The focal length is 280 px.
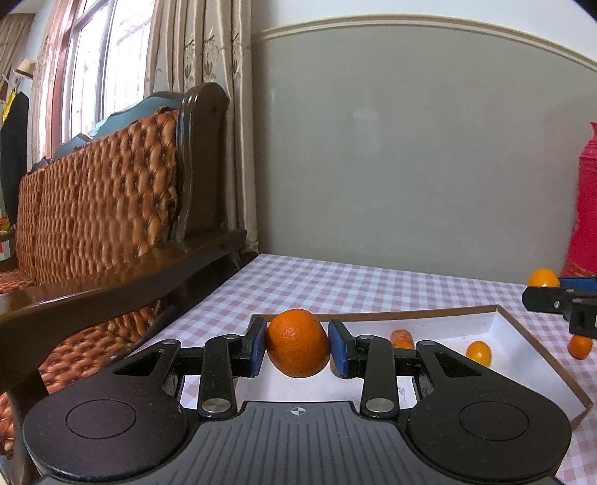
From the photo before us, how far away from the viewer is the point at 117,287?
30.5 centimetres

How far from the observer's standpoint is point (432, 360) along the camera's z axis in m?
0.080

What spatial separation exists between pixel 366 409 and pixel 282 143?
24.11 inches

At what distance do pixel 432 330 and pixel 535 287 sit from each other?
0.583ft

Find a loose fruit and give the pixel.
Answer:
(580, 345)

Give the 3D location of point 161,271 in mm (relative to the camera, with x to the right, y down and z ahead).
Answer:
(-206, 20, 383)

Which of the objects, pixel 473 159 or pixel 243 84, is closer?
pixel 473 159

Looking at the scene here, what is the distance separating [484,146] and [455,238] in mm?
206

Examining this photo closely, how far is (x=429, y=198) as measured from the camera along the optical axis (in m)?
0.517

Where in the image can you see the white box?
(530, 368)

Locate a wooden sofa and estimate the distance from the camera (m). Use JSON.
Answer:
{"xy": [112, 209], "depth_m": 0.553}

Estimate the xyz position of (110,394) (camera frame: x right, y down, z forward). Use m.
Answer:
(-0.050, 0.036, 0.055)

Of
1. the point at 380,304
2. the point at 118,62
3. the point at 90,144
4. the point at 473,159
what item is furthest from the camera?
the point at 118,62

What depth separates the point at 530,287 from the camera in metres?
0.156

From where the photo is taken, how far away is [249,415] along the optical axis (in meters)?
0.057

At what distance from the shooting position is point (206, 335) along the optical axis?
13.54 inches

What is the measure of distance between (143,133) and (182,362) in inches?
24.15

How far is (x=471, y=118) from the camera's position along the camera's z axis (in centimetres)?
42.8

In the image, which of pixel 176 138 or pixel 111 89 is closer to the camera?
pixel 176 138

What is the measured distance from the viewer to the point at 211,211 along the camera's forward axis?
1.874 ft
